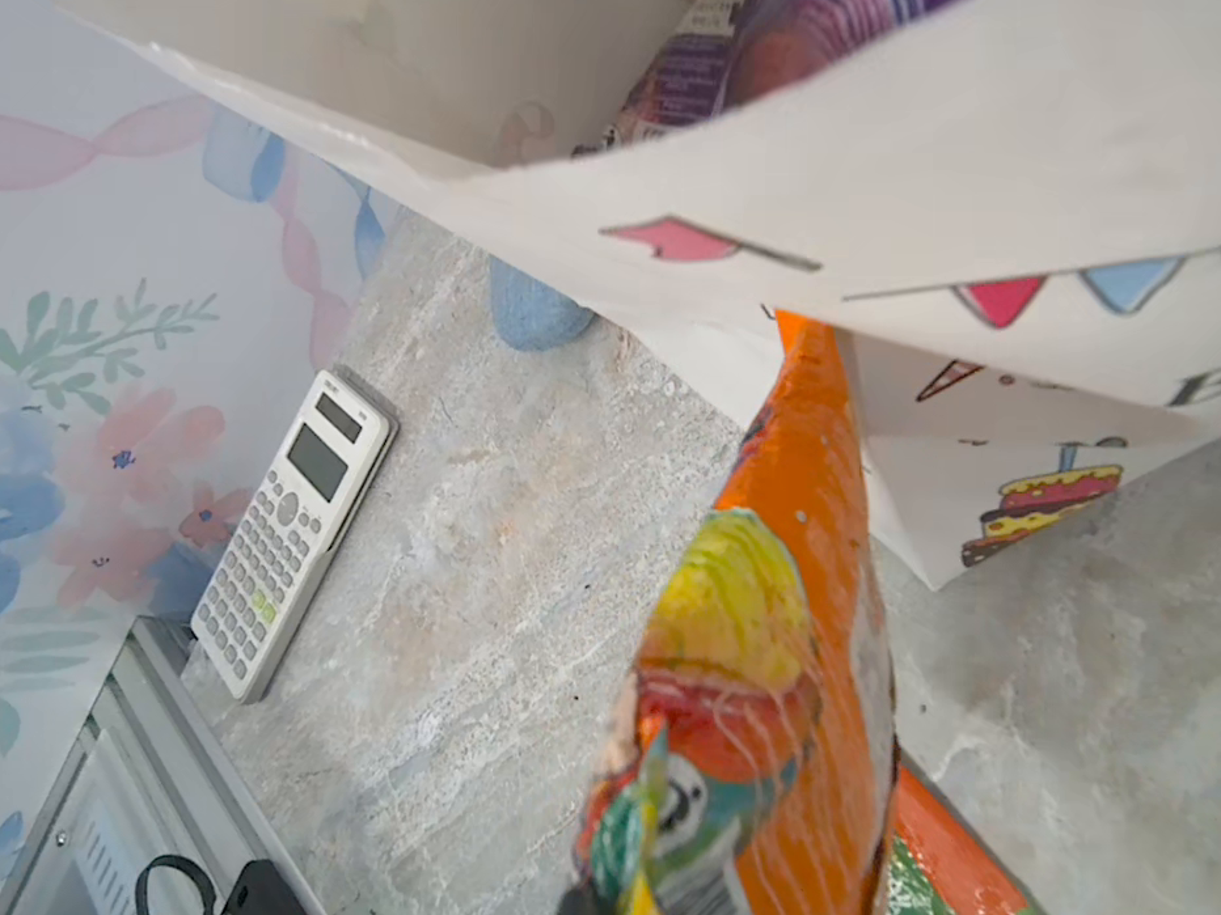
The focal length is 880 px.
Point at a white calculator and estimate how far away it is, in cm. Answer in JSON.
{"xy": [328, 460], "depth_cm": 49.6}
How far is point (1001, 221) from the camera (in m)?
0.093
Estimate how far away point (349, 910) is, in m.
0.415
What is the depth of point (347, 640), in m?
0.467
